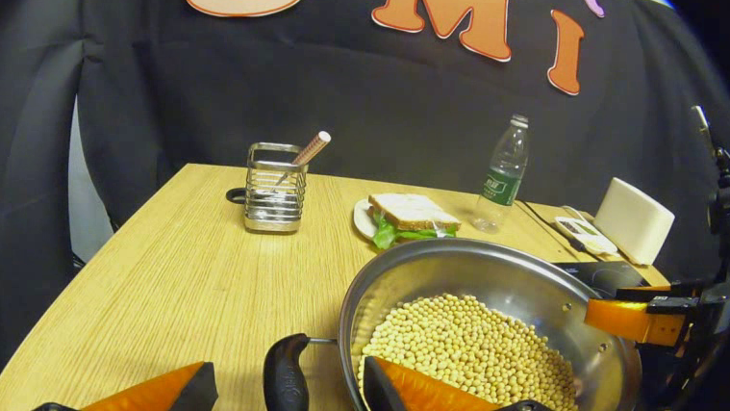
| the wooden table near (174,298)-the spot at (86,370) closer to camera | spot at (86,370) |
